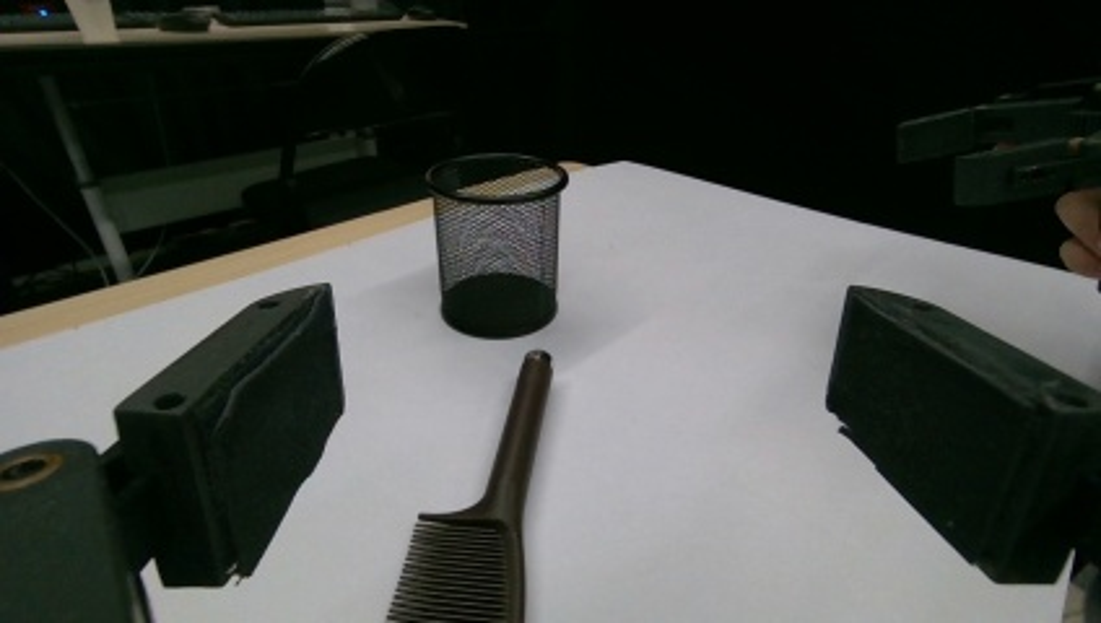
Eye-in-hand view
Which has less clearance from the photo's top edge, the comb or the cup?

the cup

In top-left-origin pixel coordinates, is the y of the cup minus the y of the comb positive or negative?

negative

Towing the comb and the cup away from the lens together, is the cup the trailing one?

no

